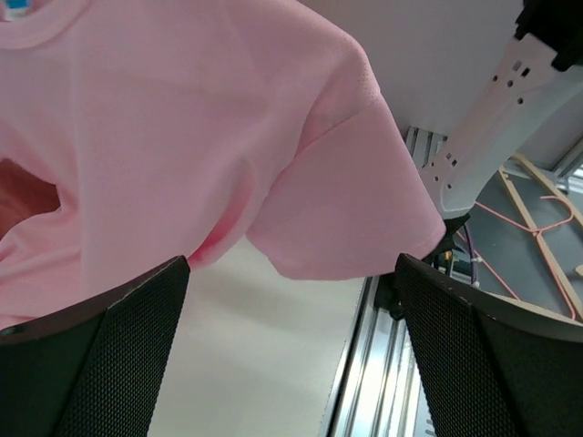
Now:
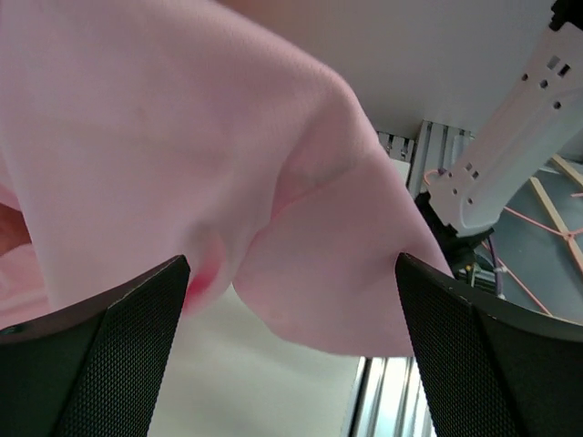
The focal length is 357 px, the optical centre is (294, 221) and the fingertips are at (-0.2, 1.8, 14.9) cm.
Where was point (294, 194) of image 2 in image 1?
[316, 134]
